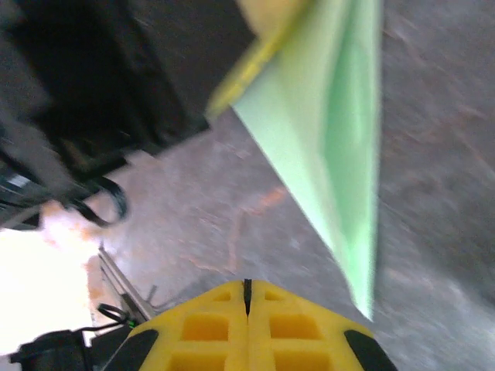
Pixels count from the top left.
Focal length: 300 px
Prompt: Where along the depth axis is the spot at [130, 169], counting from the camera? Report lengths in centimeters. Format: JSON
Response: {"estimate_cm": 36.0}

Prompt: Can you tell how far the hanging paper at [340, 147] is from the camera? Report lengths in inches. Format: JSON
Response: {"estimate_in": 4.5}

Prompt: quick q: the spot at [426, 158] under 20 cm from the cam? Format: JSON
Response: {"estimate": true}

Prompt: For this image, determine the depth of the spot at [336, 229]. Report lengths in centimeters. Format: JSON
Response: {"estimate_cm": 12.2}

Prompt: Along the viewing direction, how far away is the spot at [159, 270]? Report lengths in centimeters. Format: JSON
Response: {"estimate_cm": 32.8}

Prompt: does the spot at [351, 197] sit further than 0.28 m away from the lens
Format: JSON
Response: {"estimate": false}

